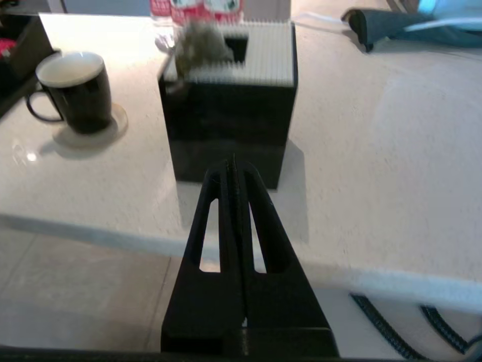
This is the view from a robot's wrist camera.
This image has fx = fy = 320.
<question>How much is the width of the tea bag near (202, 49)?
1: 8 centimeters 2: 5 centimeters</question>
<answer>2</answer>
<question>How far away from the viewer does the tissue box near (229, 104) sit?
1: 6 centimeters 2: 18 centimeters 3: 10 centimeters 4: 30 centimeters</question>
<answer>4</answer>
<question>What's farther from the viewpoint: the black cup near (56, 72) or the tea bag near (202, 49)?
1: the tea bag 2: the black cup</question>
<answer>2</answer>
